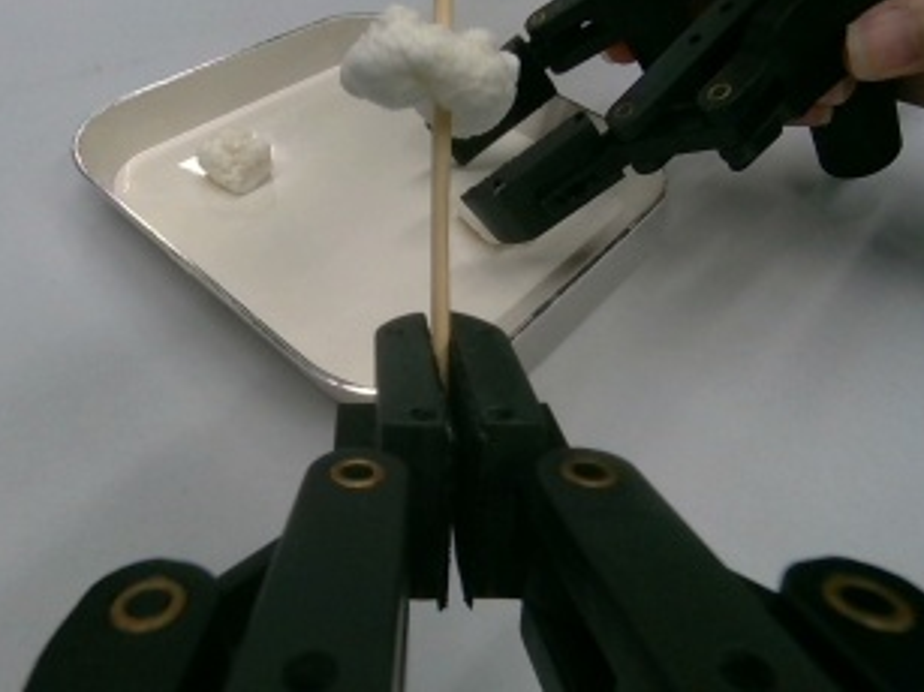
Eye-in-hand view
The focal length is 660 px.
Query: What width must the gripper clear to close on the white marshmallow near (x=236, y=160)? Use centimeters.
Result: 2.1 cm
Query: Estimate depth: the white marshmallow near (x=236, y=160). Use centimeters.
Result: 20.7 cm
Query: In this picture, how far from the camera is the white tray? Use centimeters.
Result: 20.0 cm
